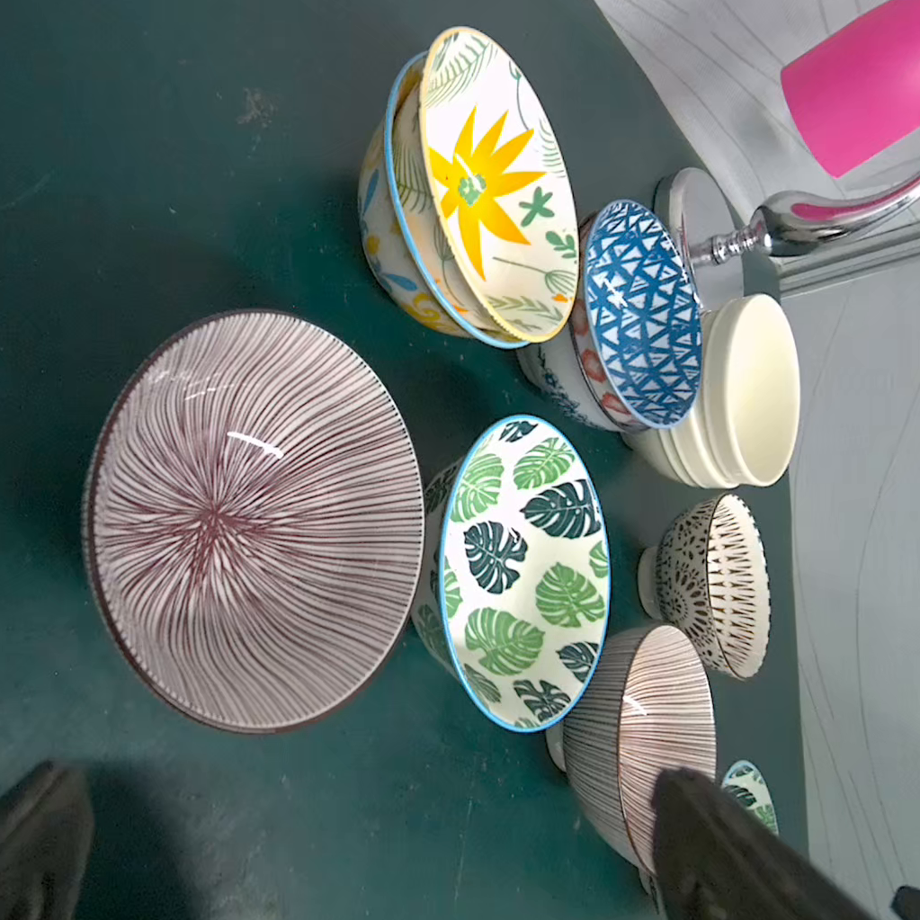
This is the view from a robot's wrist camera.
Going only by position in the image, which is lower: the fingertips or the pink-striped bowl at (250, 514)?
the fingertips
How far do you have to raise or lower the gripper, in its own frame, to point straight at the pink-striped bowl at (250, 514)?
down by 2.5 cm
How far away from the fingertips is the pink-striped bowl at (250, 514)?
13.0 cm
